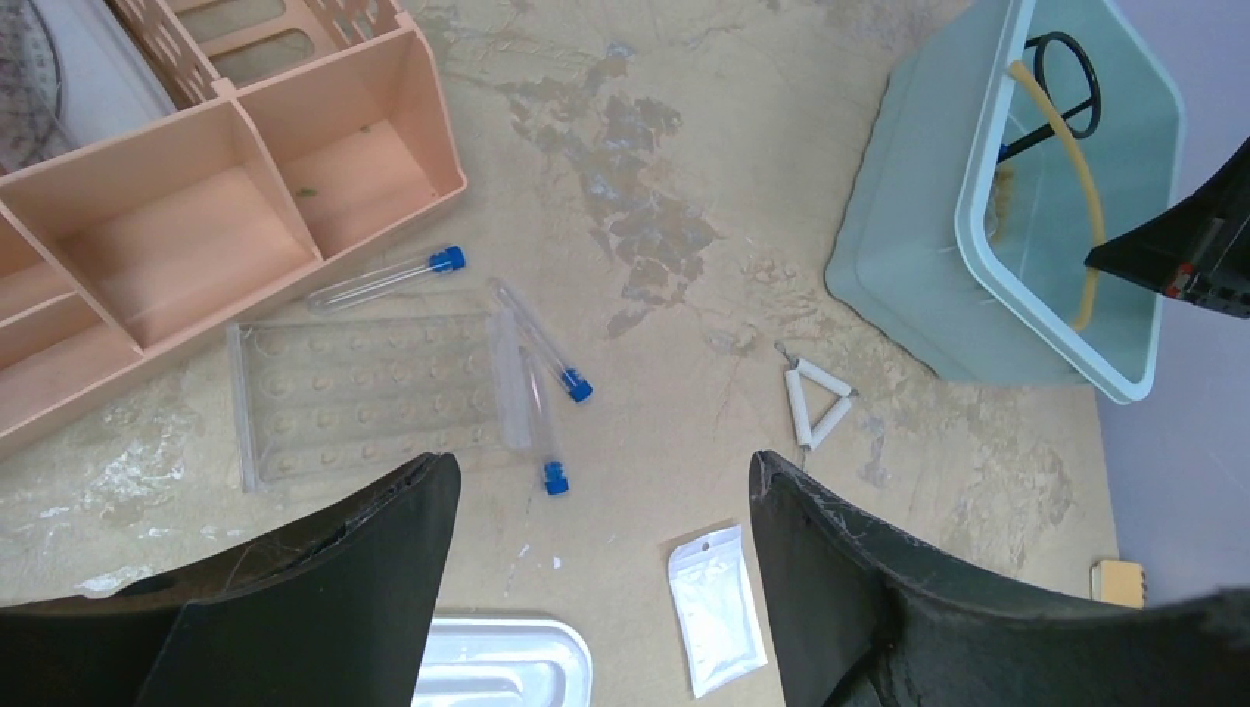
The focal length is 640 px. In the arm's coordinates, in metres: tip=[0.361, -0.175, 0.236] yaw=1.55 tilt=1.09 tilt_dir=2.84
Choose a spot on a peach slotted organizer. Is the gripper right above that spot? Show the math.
Peach slotted organizer: pixel (189, 221)
Where the gripper would land: (426, 471)
Gap right in the image ≈ -0.115 m
Gap up in the image ≈ 0.109 m
Image right, in the arm's axes = (cos(yaw), sin(yaw)) = (cos(1.55), sin(1.55)) = (0.021, 1.000)
Image up, in the arm's axes = (-sin(yaw), cos(yaw)) = (-1.000, 0.021)
Move = gap right × image right + gap up × image up = -0.115 × (0.021, 1.000) + 0.109 × (-1.000, 0.021) = (-0.111, -0.113) m
New position = tip + move = (0.361, -0.175) + (-0.111, -0.113) = (0.250, -0.288) m
Distance to move = √((-0.111)² + (-0.113)²) = 0.158 m
Lined up (within 0.02 m)? 0.158 ≥ 0.02, so no
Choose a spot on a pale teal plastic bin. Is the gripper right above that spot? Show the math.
Pale teal plastic bin: pixel (970, 302)
Where the gripper would land: (426, 471)
Gap right in the image ≈ 0.311 m
Gap up in the image ≈ 0.109 m
Image right, in the arm's axes = (cos(yaw), sin(yaw)) = (cos(1.55), sin(1.55)) = (0.021, 1.000)
Image up, in the arm's axes = (-sin(yaw), cos(yaw)) = (-1.000, 0.021)
Move = gap right × image right + gap up × image up = 0.311 × (0.021, 1.000) + 0.109 × (-1.000, 0.021) = (-0.102, 0.313) m
New position = tip + move = (0.361, -0.175) + (-0.102, 0.313) = (0.259, 0.138) m
Distance to move = √((-0.102)² + 0.313²) = 0.329 m
Lined up (within 0.02 m)? 0.329 ≥ 0.02, so no
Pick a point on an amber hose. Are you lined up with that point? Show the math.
Amber hose: pixel (1017, 69)
Where the gripper would land: (426, 471)
Gap right in the image ≈ 0.314 m
Gap up in the image ≈ 0.250 m
Image right, in the arm's axes = (cos(yaw), sin(yaw)) = (cos(1.55), sin(1.55)) = (0.021, 1.000)
Image up, in the arm's axes = (-sin(yaw), cos(yaw)) = (-1.000, 0.021)
Move = gap right × image right + gap up × image up = 0.314 × (0.021, 1.000) + 0.250 × (-1.000, 0.021) = (-0.243, 0.319) m
New position = tip + move = (0.361, -0.175) + (-0.243, 0.319) = (0.118, 0.144) m
Distance to move = √((-0.243)² + 0.319²) = 0.401 m
Lined up (within 0.02 m)? 0.401 ≥ 0.02, so no
